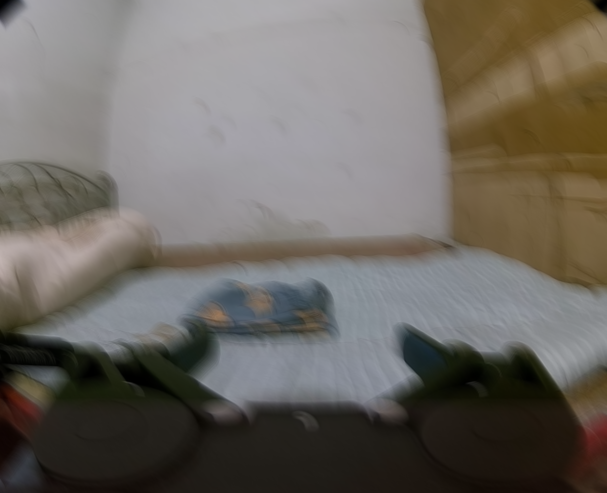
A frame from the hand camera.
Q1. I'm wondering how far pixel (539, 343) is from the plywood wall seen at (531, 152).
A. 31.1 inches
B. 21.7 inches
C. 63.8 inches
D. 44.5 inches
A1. A.

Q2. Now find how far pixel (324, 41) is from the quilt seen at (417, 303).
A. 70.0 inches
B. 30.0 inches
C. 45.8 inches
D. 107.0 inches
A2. A.

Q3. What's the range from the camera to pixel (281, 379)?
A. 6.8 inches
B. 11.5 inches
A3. B.

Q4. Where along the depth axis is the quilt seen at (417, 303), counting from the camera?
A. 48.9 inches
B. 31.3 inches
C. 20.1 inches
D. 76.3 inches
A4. C.

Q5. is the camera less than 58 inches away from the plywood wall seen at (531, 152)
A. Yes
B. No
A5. A.

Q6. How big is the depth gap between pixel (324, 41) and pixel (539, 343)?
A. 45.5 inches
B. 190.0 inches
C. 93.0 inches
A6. A.

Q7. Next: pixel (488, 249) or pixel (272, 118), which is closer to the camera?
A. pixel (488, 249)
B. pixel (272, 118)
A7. A.

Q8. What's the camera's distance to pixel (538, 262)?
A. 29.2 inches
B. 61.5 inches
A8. A.

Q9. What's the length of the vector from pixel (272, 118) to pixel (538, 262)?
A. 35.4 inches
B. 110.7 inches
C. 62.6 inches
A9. C.

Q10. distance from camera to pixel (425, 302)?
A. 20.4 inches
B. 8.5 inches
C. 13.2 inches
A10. A.

